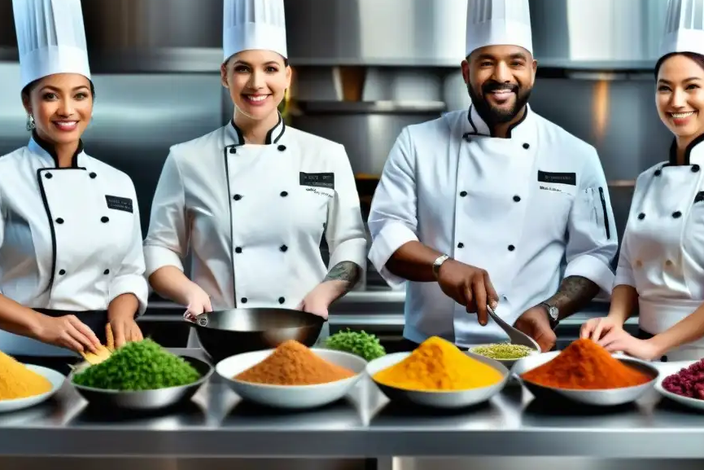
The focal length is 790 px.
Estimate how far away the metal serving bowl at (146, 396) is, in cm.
135.4
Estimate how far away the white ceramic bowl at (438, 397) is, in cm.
137.2
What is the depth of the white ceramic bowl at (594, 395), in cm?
138.3
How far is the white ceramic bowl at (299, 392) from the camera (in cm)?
137.1
